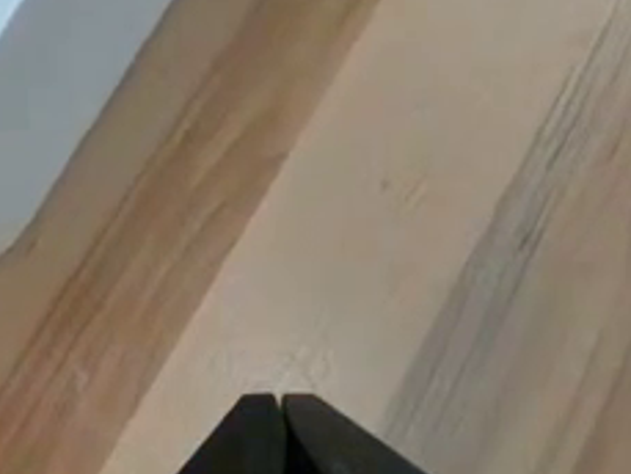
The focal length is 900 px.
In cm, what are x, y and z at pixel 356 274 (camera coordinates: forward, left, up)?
(18.3, -0.8, -0.8)

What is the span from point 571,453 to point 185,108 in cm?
10.8

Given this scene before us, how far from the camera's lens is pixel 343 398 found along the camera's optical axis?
17.5 centimetres

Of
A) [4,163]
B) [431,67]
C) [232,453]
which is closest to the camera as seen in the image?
[232,453]

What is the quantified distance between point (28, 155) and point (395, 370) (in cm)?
8.6

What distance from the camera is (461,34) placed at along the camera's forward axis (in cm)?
19.9

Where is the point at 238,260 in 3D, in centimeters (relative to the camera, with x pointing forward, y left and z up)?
(18.8, 1.7, -0.5)

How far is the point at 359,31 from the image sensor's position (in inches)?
7.96

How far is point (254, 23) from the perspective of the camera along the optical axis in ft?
0.68

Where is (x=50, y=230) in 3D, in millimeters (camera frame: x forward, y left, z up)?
(196, 60, 2)

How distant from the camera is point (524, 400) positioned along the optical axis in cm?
17.1

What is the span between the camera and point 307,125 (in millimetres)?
196

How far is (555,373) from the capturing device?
172 millimetres

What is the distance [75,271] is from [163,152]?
33mm

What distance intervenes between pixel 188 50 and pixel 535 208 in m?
0.09

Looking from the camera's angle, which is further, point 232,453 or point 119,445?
point 119,445

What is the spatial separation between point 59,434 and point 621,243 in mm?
118

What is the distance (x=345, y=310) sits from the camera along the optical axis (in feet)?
0.59

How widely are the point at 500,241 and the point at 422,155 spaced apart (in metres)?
0.02

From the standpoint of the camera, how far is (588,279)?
17.7 cm

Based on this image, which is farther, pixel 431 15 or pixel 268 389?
pixel 431 15

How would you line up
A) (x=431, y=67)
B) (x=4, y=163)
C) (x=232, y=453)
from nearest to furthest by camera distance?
(x=232, y=453) < (x=4, y=163) < (x=431, y=67)
